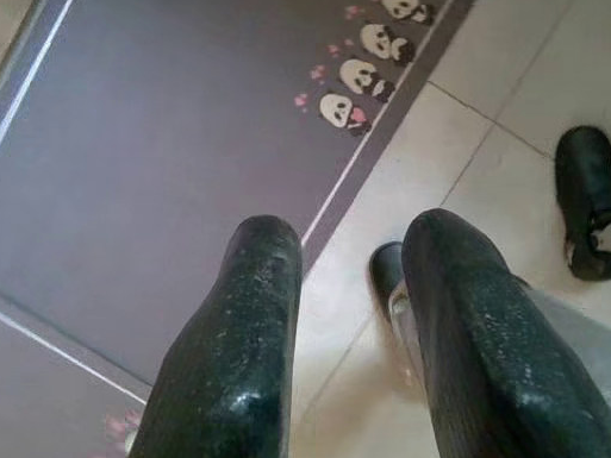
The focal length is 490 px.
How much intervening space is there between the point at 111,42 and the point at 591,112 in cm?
61.2

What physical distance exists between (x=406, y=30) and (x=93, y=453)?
0.69 metres

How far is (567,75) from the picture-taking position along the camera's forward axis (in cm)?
58.3

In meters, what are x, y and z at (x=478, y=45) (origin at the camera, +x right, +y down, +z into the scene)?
(0.215, -0.228, 0.584)

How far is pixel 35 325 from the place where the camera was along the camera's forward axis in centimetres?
65.4

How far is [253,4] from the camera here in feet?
1.94

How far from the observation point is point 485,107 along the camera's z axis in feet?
1.95

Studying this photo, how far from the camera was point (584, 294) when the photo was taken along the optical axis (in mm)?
618

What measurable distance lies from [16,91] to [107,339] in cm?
34.4

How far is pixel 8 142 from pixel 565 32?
28.36 inches

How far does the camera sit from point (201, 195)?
2.050 feet

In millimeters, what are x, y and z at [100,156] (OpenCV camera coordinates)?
(-264, -94, 626)

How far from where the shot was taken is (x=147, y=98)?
613 mm

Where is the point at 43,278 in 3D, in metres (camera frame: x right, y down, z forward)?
(-0.346, 0.066, 0.648)

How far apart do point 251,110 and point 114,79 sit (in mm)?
180

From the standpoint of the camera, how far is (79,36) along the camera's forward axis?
2.003ft

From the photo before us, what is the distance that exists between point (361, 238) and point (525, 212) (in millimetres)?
214

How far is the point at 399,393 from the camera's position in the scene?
0.64 metres
